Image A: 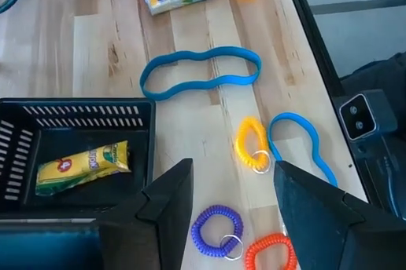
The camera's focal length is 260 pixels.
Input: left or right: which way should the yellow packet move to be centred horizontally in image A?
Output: Right
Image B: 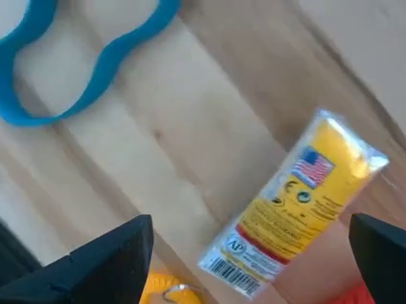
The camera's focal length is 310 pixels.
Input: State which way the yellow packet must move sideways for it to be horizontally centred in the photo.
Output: Left
